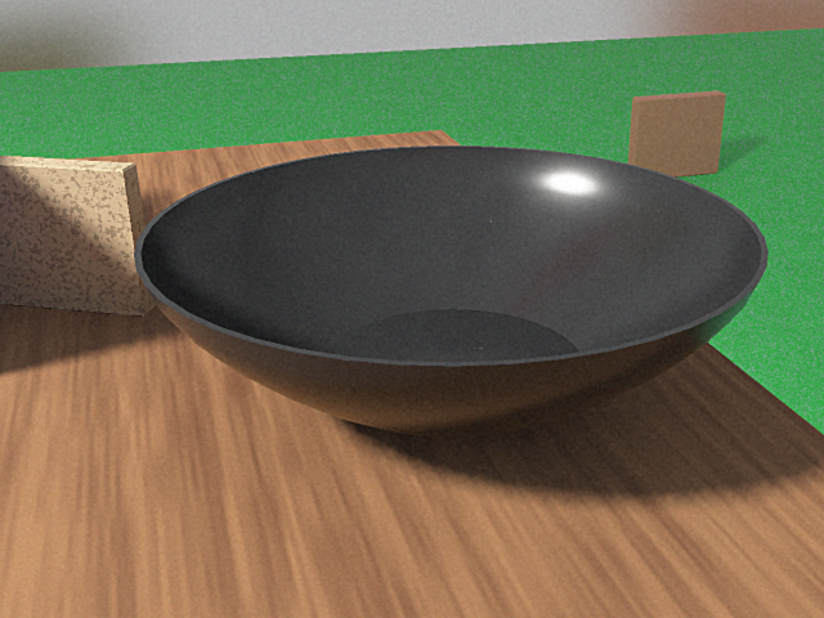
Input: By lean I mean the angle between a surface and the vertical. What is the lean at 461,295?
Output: approx. 56 deg
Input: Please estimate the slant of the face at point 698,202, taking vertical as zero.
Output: approx. 20 deg
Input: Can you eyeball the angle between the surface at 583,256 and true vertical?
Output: approx. 50 deg
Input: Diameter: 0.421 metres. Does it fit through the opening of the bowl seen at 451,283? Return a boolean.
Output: false
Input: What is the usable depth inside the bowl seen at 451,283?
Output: approx. 0.052 metres
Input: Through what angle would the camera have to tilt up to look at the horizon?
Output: approx. 24 deg
